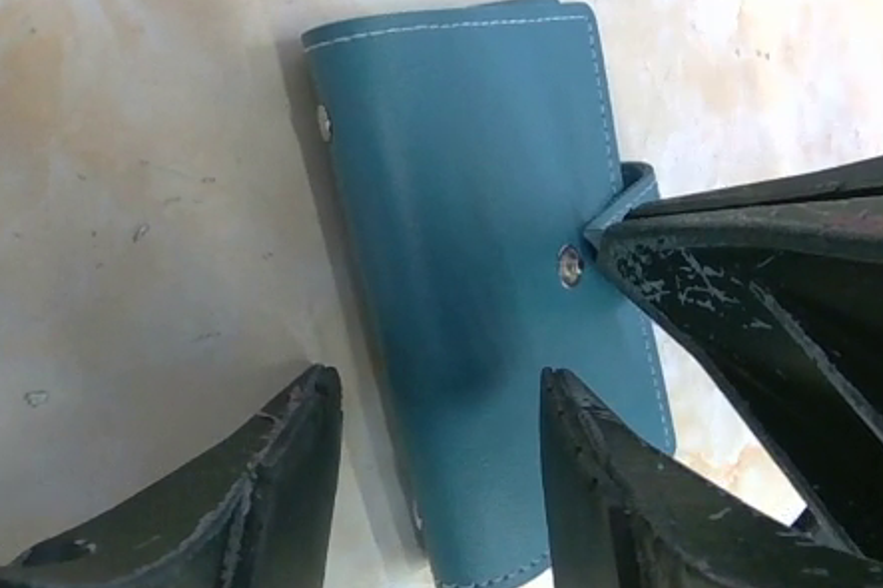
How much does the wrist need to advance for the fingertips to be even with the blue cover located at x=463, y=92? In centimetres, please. 4.2 cm
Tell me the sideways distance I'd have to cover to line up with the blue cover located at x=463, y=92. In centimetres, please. 0.5 cm to the right
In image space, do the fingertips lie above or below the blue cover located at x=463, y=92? below
